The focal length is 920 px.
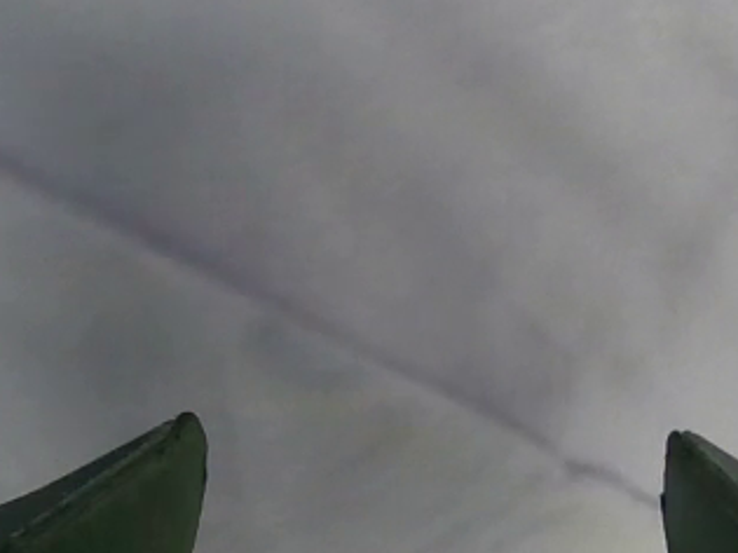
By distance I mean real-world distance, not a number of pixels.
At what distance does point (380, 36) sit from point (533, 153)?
3.6cm

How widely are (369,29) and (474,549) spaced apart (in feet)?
0.38

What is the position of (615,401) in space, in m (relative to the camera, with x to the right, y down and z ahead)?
(0.055, 0.028, 0.200)

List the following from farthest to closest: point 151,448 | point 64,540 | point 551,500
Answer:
1. point 551,500
2. point 151,448
3. point 64,540

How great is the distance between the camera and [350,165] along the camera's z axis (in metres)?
0.16

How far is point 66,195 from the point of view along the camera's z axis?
149 mm

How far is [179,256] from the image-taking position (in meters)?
0.16

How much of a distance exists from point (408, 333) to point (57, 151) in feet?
0.23

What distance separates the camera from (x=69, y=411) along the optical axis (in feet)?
0.53

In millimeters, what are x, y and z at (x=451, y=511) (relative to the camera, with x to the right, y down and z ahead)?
(18, 52, 198)

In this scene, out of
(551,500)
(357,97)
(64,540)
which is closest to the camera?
(64,540)

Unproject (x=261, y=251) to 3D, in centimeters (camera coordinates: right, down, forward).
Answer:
(-1.8, -0.4, 16.2)

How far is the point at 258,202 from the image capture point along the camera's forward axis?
0.16 meters

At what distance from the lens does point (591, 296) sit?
186mm

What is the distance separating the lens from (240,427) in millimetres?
174

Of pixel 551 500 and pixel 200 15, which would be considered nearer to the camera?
pixel 200 15

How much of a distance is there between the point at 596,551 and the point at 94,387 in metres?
0.12

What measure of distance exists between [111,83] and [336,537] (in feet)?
0.33

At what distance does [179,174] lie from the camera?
0.15 meters

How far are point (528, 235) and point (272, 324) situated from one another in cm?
5.1

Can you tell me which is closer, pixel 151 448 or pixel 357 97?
pixel 151 448

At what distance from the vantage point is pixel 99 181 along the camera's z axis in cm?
15.0

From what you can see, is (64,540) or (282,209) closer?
(64,540)
